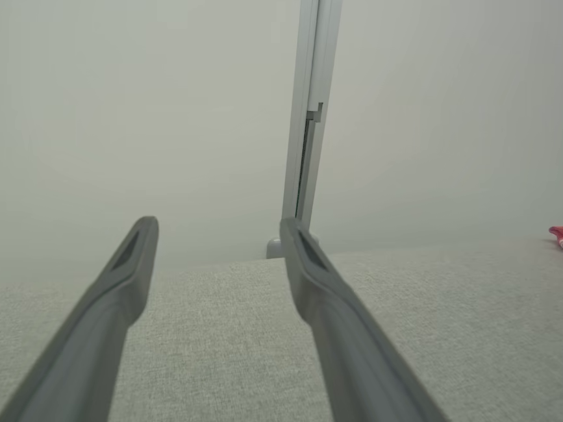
The depth of pixel (15, 73) is 401 mm.
The depth of pixel (530, 56) is 670 mm.
From the camera's viewpoint, the farther of pixel (325, 84) and pixel (102, 100) is pixel (325, 84).
Between pixel (80, 319) and pixel (380, 152), the one more in the foreground is pixel (80, 319).
